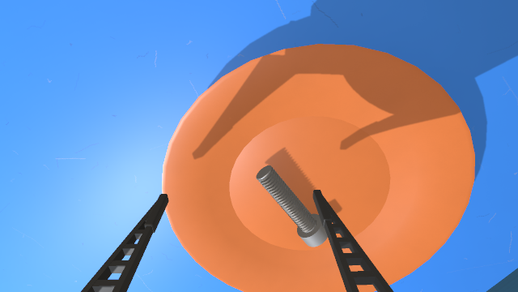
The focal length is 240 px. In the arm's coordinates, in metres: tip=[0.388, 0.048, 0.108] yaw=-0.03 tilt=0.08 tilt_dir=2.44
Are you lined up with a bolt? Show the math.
Bolt: at (293, 208)
Where the gripper would land: (245, 170)
Offset right in the image ~ 0.040 m
Offset up in the image ~ -0.024 m
Image right, in the arm's axes = (cos(yaw), sin(yaw)) = (cos(-0.03), sin(-0.03)) = (1.000, -0.030)
Image up, in the arm's axes = (-sin(yaw), cos(yaw)) = (0.030, 1.000)
Move = offset right * image right + offset up * image up = 0.040 * (1.000, -0.030) + (-0.024) * (0.030, 1.000) = (0.039, -0.025) m
Goal = tip + move = (0.388, 0.048) + (0.039, -0.025) = (0.427, 0.023) m
Length of the move = sqrt(0.039**2 + (-0.025)**2) = 0.046 m
Lined up (within 0.02 m)? 0.046 >= 0.02, so no
